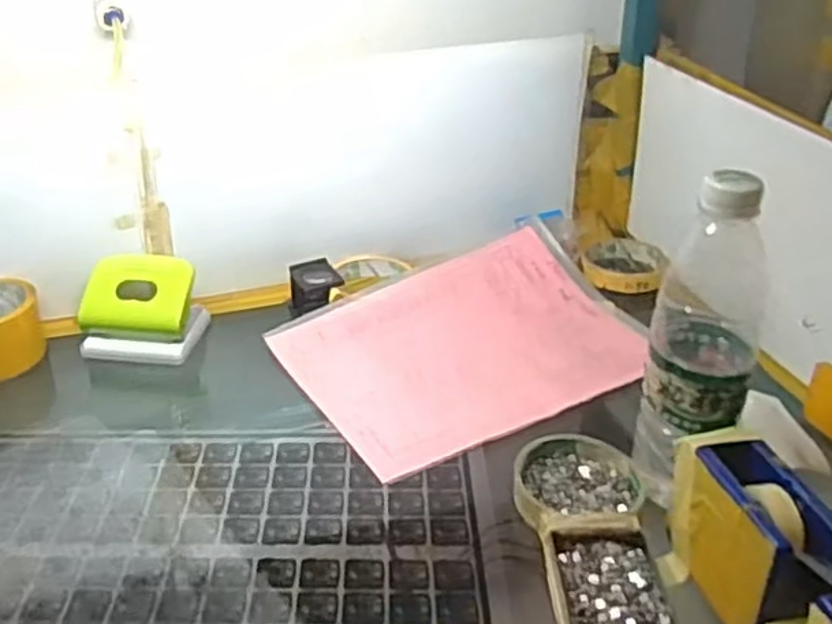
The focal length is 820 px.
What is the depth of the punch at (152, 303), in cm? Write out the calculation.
Opposite edges: (77, 316), (211, 316)
Real span ≈ 12.2 cm
Apparent span = 211 − 77 = 134 px
Distance = focal length × real span ÷ apparent span = 820 × 12.2 ÷ 134 = 74.7 cm
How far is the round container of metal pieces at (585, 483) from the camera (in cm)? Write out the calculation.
Opposite edges: (512, 485), (639, 485)
Real span ≈ 8.5 cm
Apparent span = 639 − 512 = 127 px
Distance = focal length × real span ÷ apparent span = 820 × 8.5 ÷ 127 = 54.9 cm
